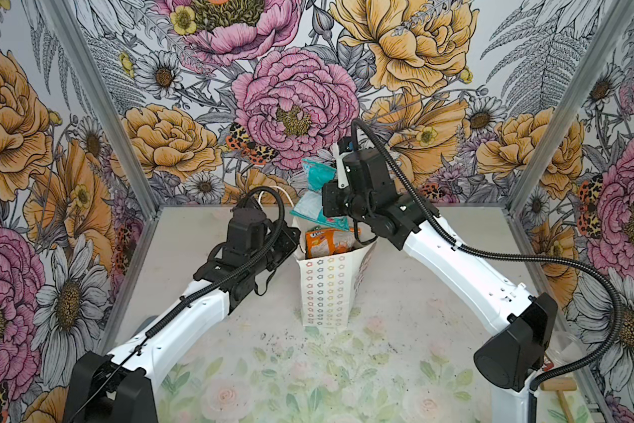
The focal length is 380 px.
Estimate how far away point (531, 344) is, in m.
0.490
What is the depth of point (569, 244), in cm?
101.3
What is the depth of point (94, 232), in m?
0.971
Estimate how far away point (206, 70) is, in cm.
93.8
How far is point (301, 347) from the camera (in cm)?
93.4
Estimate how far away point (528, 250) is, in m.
1.188
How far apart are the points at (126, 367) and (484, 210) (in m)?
1.129
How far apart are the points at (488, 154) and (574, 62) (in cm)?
29.5
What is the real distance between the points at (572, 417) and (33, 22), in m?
1.383
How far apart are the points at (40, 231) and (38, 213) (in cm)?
3.8
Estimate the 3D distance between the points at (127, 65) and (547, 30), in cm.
98.9
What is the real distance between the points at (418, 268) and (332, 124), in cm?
47.4
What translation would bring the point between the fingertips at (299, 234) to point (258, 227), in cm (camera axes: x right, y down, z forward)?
-6.0, -0.8, -19.8
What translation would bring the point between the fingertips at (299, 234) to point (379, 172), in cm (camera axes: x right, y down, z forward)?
13.6, -9.3, -24.4
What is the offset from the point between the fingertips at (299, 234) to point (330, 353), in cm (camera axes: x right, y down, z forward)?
7.0, 28.8, 8.3
